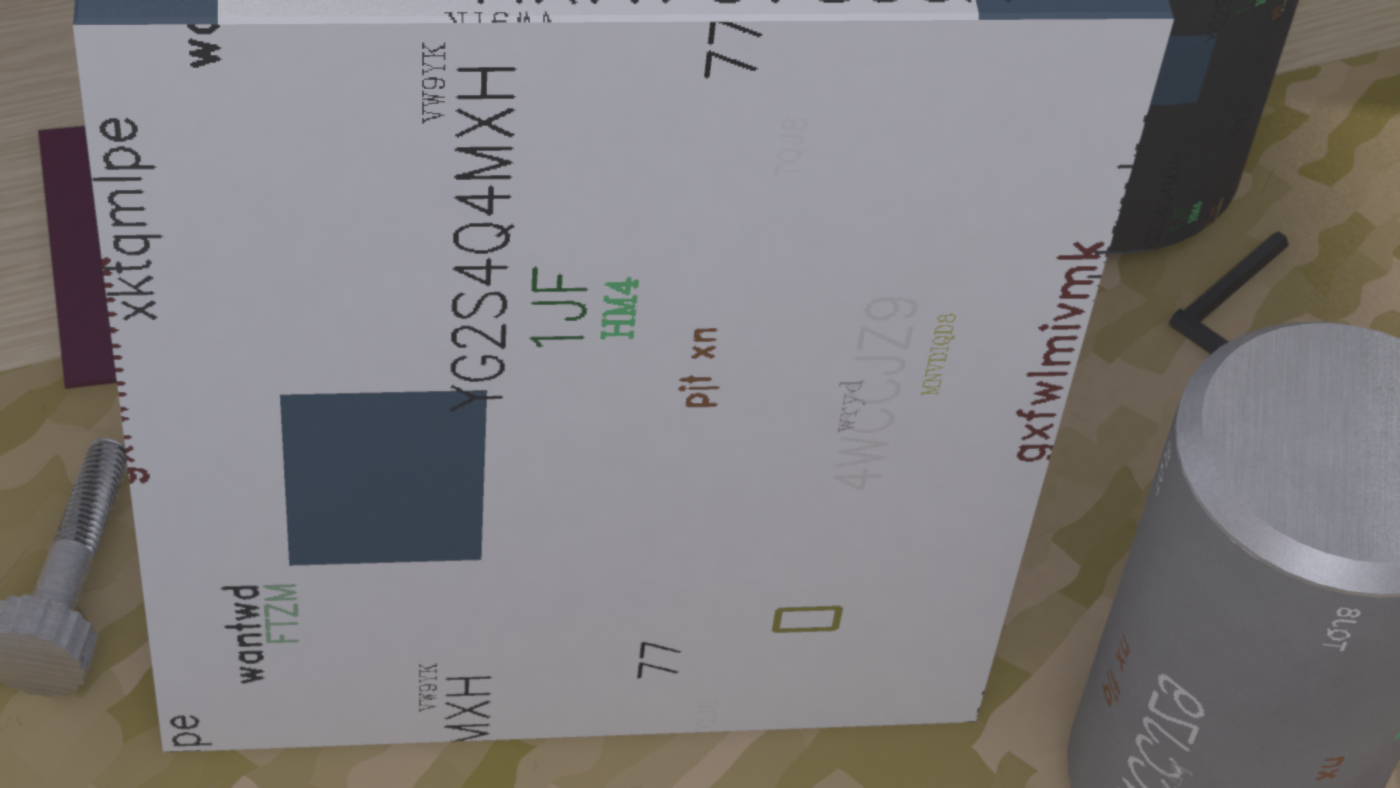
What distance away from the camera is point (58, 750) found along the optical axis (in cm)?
59.5

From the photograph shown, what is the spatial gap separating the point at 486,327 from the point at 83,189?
0.233 m

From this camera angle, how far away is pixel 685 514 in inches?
21.61

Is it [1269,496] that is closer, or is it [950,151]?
[950,151]

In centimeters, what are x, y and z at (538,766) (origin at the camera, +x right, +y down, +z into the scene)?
(-3.5, 8.1, 60.2)

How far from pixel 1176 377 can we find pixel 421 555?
0.741 ft

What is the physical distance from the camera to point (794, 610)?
57.8cm

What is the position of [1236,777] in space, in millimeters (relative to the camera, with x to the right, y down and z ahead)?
(107, 76, 552)

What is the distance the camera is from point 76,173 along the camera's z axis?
70.1cm

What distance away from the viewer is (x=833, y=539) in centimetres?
56.0

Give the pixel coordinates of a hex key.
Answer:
[1222, 292]

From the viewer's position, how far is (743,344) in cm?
51.1

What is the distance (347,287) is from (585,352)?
47 mm

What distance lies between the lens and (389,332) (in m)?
0.499

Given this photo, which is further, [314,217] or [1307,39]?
[1307,39]

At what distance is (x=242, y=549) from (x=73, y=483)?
113mm

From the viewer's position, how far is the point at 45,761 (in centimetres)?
59.3

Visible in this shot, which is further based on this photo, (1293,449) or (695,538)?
(695,538)

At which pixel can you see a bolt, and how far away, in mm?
[49,617], 590 mm
